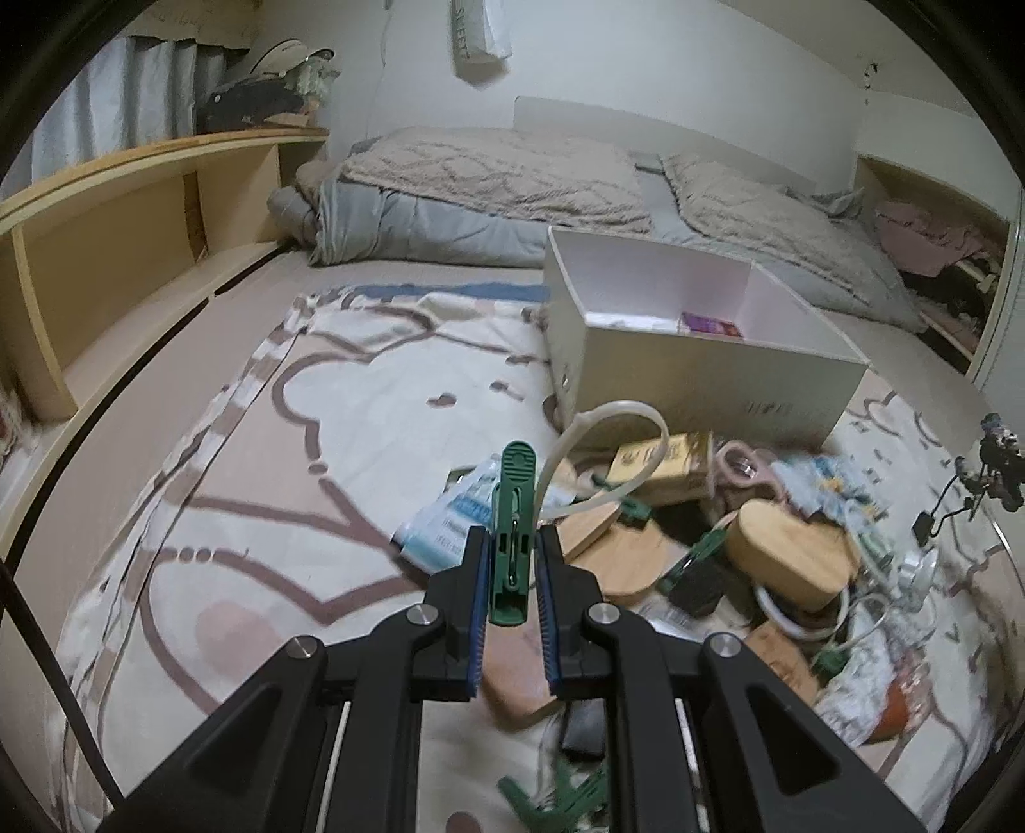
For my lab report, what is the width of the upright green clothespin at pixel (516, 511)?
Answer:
1.1 cm
